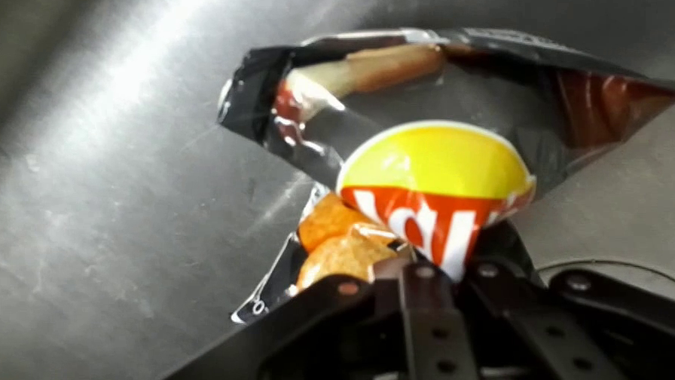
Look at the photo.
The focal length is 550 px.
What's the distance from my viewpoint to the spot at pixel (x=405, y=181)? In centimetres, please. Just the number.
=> 12.8
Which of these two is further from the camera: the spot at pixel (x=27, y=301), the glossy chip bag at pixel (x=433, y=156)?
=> spot at pixel (x=27, y=301)
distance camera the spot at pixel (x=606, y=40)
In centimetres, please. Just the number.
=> 19.0
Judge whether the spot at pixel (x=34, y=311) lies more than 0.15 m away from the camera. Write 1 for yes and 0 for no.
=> 1
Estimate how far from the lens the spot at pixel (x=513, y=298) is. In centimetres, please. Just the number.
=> 11.2
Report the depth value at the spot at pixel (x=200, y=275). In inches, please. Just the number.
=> 9.7
